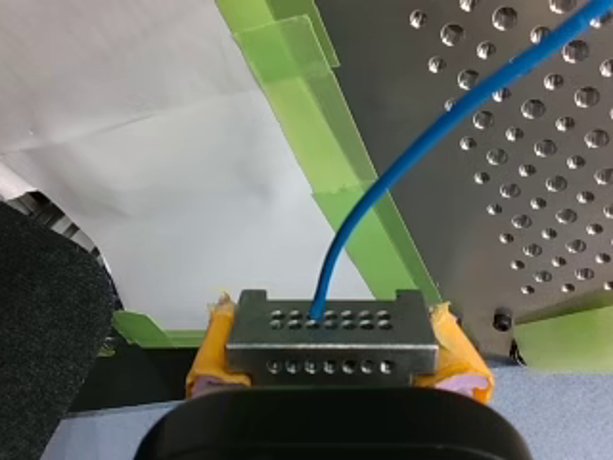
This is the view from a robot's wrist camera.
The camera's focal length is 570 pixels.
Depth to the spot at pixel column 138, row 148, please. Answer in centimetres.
35.5 cm
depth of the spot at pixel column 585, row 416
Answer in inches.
14.5 in
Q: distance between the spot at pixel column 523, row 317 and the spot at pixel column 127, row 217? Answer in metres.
0.281 m
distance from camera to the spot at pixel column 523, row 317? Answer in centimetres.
32.8 cm
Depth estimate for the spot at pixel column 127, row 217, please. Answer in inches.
16.8 in
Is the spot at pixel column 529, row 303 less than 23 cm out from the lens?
no
